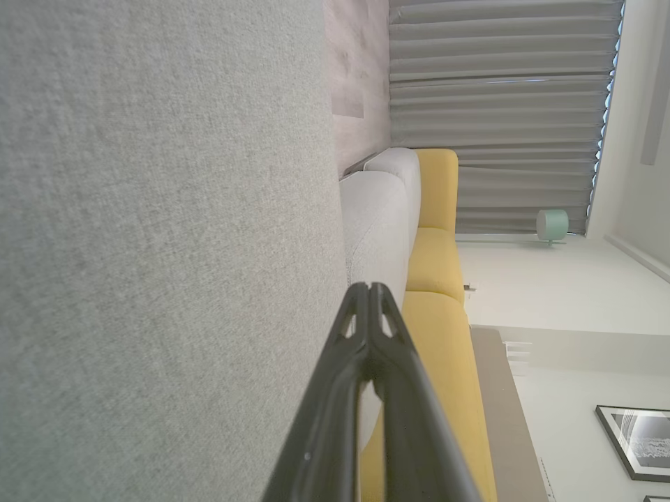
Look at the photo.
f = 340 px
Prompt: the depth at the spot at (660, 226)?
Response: Approximately 2.54 metres.

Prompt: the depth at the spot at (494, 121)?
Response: Approximately 3.26 metres.

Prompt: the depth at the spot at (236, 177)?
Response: Approximately 0.19 metres.

